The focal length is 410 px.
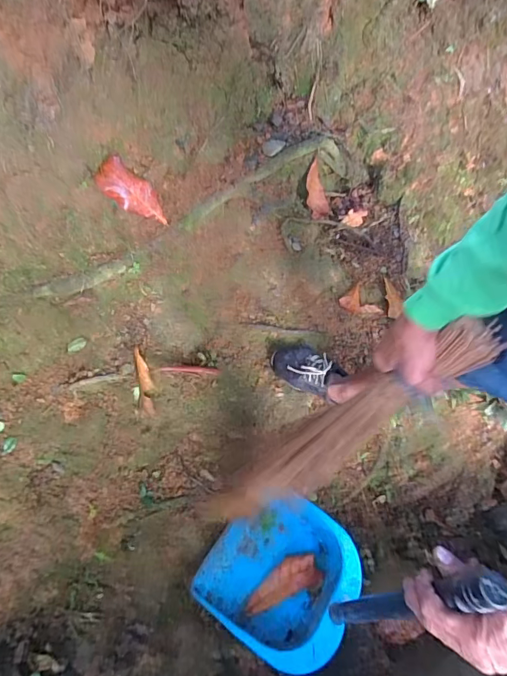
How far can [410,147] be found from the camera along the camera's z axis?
4.706 ft

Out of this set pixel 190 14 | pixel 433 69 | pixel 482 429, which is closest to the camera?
pixel 190 14

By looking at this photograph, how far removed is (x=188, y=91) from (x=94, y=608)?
119.4cm

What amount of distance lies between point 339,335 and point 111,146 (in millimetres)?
796

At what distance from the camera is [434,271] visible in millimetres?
483

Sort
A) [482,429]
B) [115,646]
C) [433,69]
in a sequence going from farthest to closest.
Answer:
1. [482,429]
2. [433,69]
3. [115,646]

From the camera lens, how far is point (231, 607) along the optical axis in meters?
0.933

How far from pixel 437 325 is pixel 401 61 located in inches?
49.58

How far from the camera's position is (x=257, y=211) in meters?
1.171

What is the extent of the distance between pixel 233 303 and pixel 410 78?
3.387 feet

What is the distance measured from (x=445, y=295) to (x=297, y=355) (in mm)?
666

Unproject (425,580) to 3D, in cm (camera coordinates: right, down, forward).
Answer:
(18.6, 25.5, 51.4)

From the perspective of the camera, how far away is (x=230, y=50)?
3.253 ft

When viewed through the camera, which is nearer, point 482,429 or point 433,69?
point 433,69

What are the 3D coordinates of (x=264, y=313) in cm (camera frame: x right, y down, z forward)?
(2.6, -8.4, 114.0)

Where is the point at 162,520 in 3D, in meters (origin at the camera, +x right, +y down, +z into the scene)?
(-0.207, 0.390, 0.995)

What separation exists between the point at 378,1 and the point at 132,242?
1053 mm

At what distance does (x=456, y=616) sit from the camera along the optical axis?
47.2 cm

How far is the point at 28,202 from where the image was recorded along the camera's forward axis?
0.769m

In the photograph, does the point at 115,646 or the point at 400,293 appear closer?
the point at 115,646

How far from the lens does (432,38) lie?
1.245 meters

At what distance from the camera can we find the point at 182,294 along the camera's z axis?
1.064 m

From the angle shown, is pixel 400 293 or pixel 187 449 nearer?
pixel 187 449
